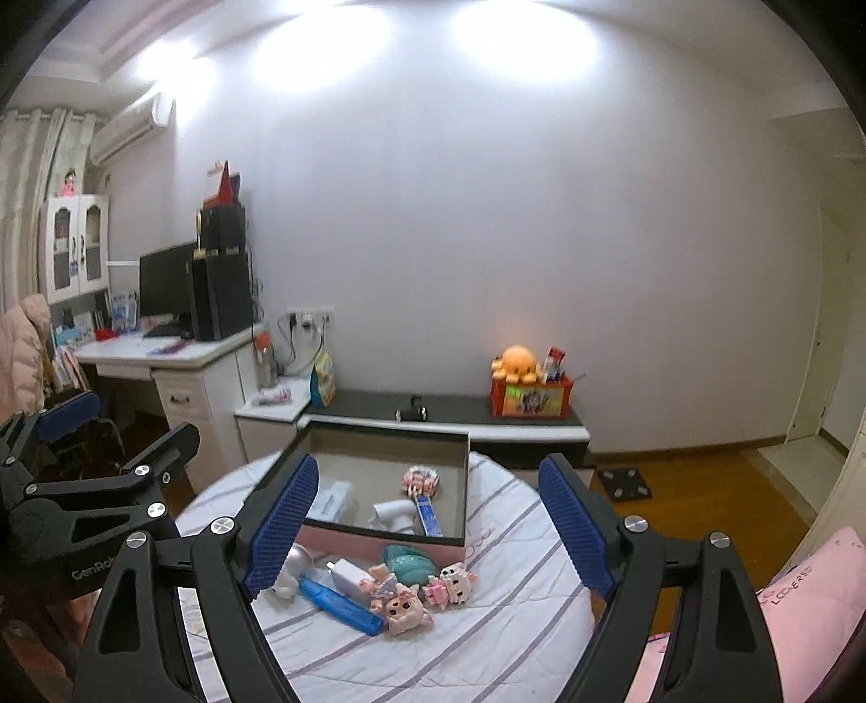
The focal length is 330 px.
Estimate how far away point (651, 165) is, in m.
1.115
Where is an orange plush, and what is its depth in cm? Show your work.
Location: (518, 364)
Endpoints: (491, 364), (537, 364)
Size in the image = 537 - 491 = 46 px
Physical size: about 19.1 cm
Distance = focal length * physical size / size in the image = 330 * 19.1 / 46 = 137.0 cm
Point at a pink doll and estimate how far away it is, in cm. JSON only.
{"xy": [404, 614], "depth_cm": 26.0}
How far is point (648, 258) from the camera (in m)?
1.277
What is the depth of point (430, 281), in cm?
140.3
